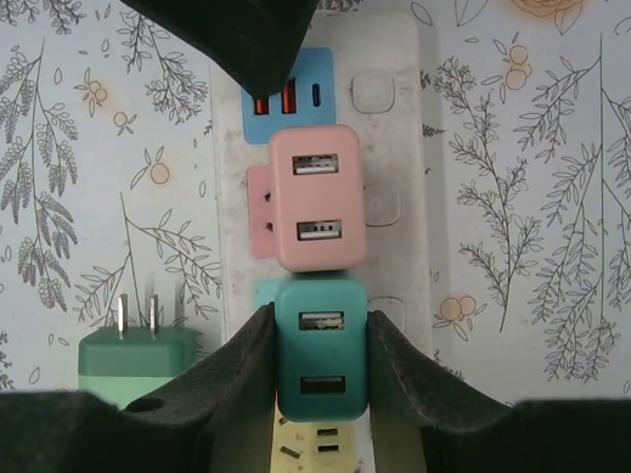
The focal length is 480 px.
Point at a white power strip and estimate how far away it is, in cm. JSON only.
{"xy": [373, 46], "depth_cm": 17.5}
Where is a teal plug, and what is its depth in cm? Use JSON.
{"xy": [125, 362], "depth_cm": 18.3}
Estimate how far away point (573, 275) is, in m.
0.217
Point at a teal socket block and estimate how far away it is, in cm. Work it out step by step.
Position in the image: (320, 308)
Edges: (320, 274), (322, 420)
Apparent size = √((322 − 320)² + (420 − 274)²) = 146 px
Physical size ≈ 4.1 cm
Depth = focal length × physical size / apparent size = 480 × 4.1 / 146 = 13.5 cm
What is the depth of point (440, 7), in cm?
20.6
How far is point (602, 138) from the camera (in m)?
0.213
